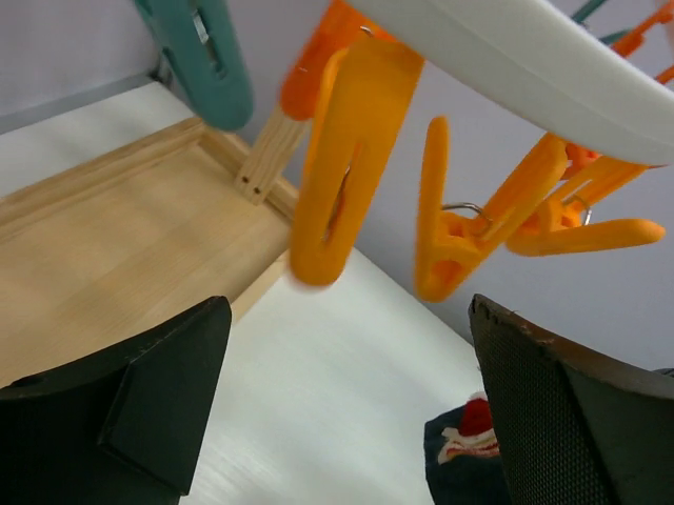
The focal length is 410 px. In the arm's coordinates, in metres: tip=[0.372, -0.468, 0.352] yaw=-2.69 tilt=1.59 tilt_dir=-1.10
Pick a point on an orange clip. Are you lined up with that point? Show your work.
Orange clip: pixel (555, 230)
Going straight down, the gripper lands at: (171, 485)
Error right in the picture ≈ 0.073 m
Error up in the picture ≈ 0.034 m
Picture right, in the arm's axes = (cos(yaw), sin(yaw)) = (cos(-2.69), sin(-2.69)) = (-0.900, -0.436)
Picture up, in the arm's axes = (-sin(yaw), cos(yaw)) = (0.436, -0.900)
Move = error right × picture right + error up × picture up = 0.073 × (-0.900, -0.436) + 0.034 × (0.436, -0.900) = (-0.051, -0.062) m
Goal = tip + move = (0.372, -0.468) + (-0.051, -0.062) = (0.321, -0.530) m
Length of the move = √((-0.051)² + (-0.062)²) = 0.080 m
Lined up (within 0.02 m)? 0.080 ≥ 0.02, so no
